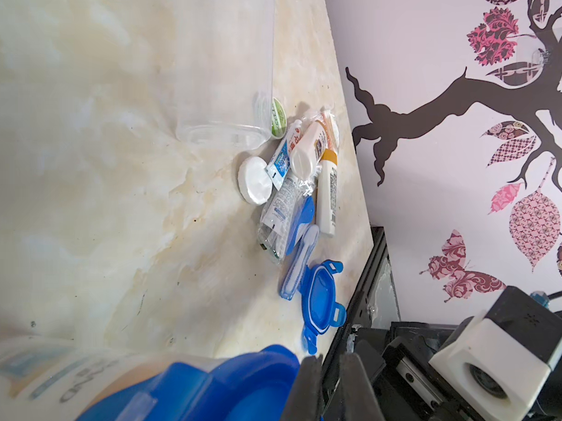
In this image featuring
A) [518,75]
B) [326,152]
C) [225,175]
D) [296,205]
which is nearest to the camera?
[225,175]

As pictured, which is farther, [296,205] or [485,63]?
[485,63]

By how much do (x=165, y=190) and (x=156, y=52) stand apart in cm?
9.6

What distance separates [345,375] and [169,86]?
0.234 meters

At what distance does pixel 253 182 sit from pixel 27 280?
0.594ft

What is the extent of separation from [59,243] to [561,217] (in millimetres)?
771

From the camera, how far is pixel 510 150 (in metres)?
0.547

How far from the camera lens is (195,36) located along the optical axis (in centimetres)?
27.4

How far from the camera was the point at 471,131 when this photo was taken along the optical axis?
1.869 ft

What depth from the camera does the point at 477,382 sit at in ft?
0.437

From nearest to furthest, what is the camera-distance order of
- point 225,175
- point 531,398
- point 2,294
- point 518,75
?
point 531,398 → point 2,294 → point 225,175 → point 518,75

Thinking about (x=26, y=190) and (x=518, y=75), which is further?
(x=518, y=75)

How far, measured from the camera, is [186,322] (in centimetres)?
24.7

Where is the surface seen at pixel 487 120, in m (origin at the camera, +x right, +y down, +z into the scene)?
(0.409, -0.167, 0.548)

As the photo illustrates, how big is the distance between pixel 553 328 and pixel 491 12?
1.913 ft

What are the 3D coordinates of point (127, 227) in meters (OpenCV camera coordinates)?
(-0.096, 0.010, 0.215)

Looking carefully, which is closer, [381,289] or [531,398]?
[531,398]

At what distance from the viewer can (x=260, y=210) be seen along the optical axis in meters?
0.334

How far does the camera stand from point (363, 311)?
548 millimetres

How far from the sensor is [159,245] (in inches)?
9.19

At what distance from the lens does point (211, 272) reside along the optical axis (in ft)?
0.889

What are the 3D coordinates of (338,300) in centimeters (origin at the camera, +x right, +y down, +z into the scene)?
(9.6, 13.5, 49.1)

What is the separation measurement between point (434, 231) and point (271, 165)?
52.0 cm
